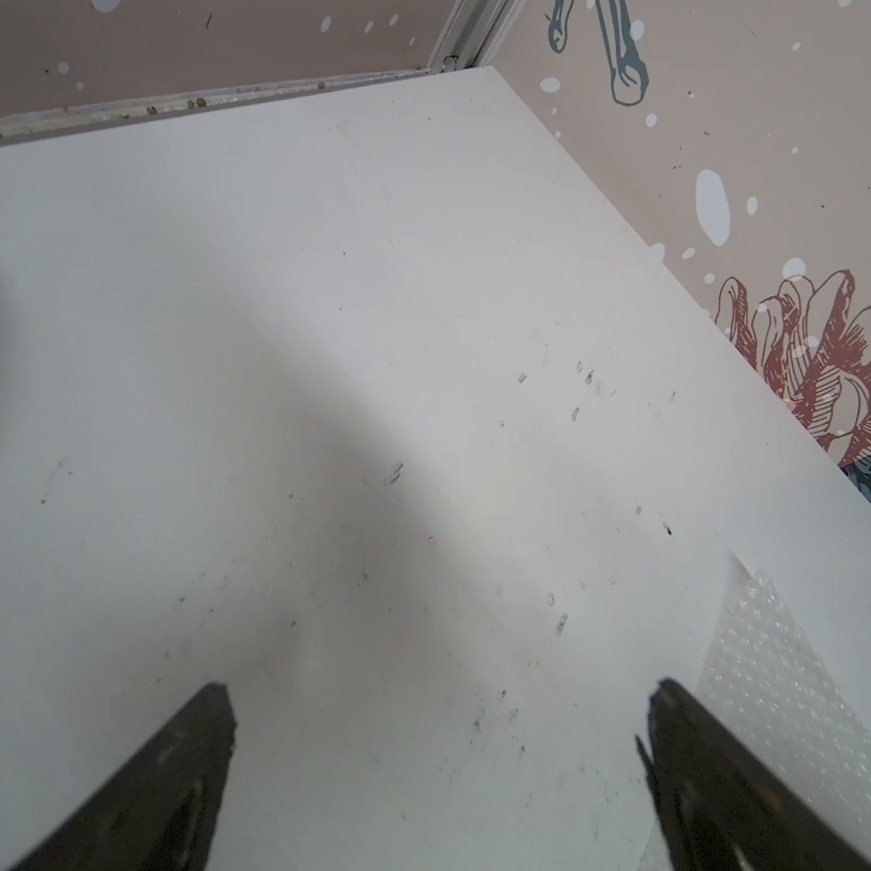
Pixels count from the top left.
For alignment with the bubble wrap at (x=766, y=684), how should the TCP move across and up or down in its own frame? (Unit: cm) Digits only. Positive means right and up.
(18.5, -15.7)

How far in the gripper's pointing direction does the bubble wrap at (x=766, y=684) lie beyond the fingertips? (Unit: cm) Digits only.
12.0

